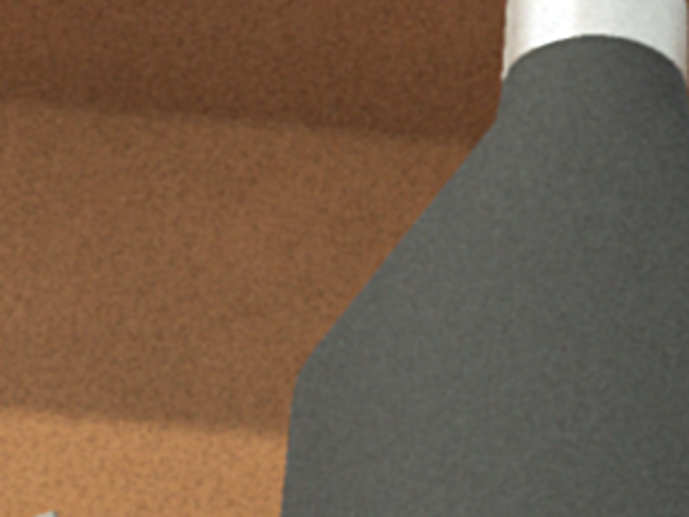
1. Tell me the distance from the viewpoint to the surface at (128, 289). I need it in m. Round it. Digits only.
0.54
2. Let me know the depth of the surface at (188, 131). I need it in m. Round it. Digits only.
0.57
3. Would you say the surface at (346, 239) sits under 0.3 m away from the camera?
no
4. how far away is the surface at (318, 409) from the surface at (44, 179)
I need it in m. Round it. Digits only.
0.19
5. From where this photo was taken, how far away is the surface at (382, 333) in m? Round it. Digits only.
0.38
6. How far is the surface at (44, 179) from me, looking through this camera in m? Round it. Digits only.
0.56
